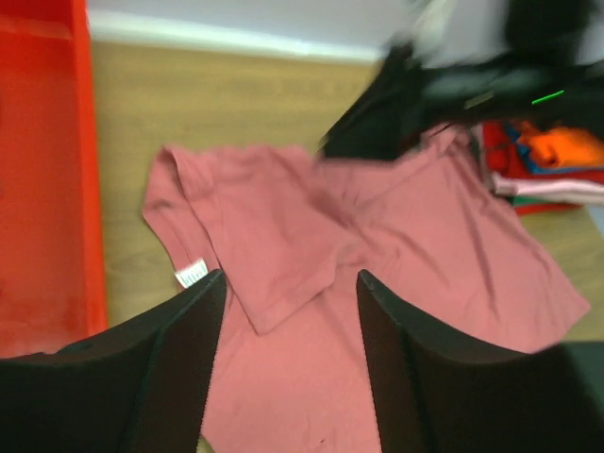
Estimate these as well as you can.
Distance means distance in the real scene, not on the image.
How much distance lies between pixel (137, 100) and pixel (135, 356), point to point? Roughly is fine. Answer in a sentence.
I'd say 18 in.
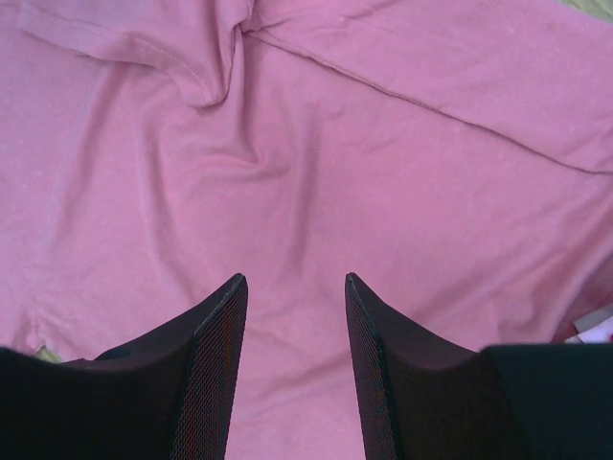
How much distance lies between pixel (536, 322) and pixel (33, 188), point to point? Roughly is fine. Answer in a sentence.
I'd say 15 in.
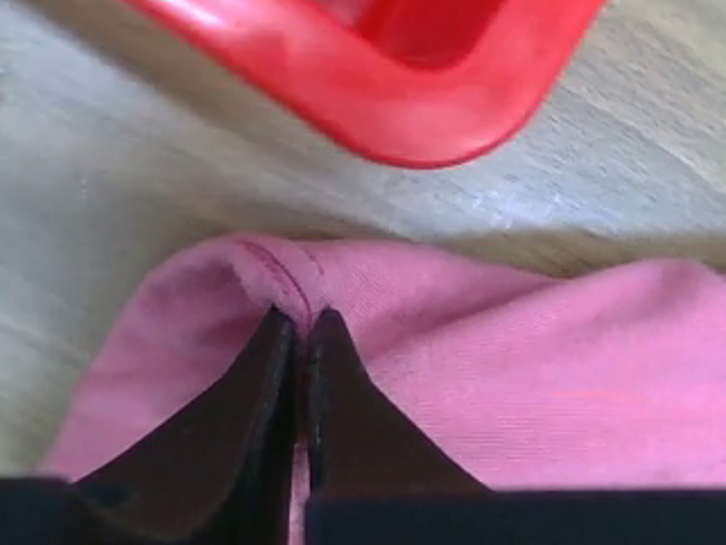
How much distance lies between pixel (650, 139) and pixel (476, 457), point to point? Roughly is fine. Answer in a sentence.
I'd say 3 in.
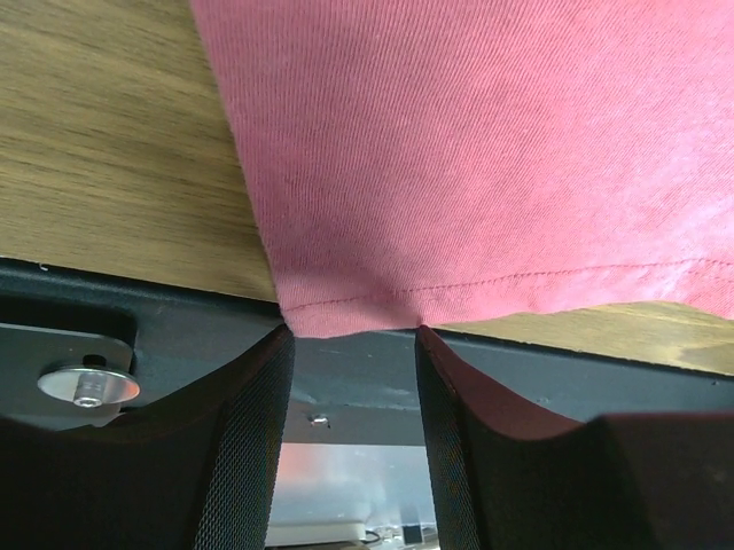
How much distance lies between pixel (204, 193) and pixel (717, 70), point to point? Roughly is fine. Answer in a sentence.
I'd say 4 in.
